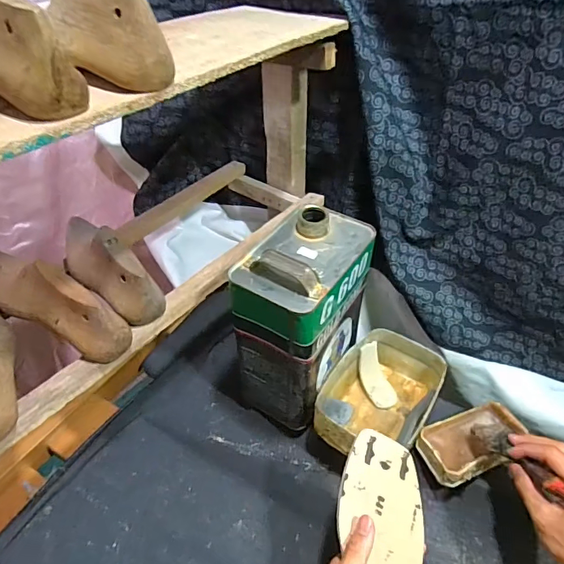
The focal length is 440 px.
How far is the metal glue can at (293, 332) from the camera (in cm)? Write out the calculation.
Endpoints: (316, 206), (271, 420)
Actual size ≈ 28.0 cm
Size in pixels = √((316 − 271)² + (420 − 206)²) = 219 px
Distance from the camera = focal length × actual size ÷ size in pixels = 440 × 28.0 ÷ 219 = 56.3 cm
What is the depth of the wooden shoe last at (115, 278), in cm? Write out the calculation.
Endpoints: (68, 223), (161, 316)
Actual size ≈ 15.6 cm
Size in pixels = √((161 − 68)² + (316 − 223)²) = 132 px
Distance from the camera = focal length × actual size ÷ size in pixels = 440 × 15.6 ÷ 132 = 52.0 cm
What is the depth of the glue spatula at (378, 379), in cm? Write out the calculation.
Endpoints: (363, 345), (387, 409)
Actual size ≈ 9.7 cm
Size in pixels = √((387 − 363)² + (409 − 345)²) = 68 px
Distance from the camera = focal length × actual size ÷ size in pixels = 440 × 9.7 ÷ 68 = 62.8 cm
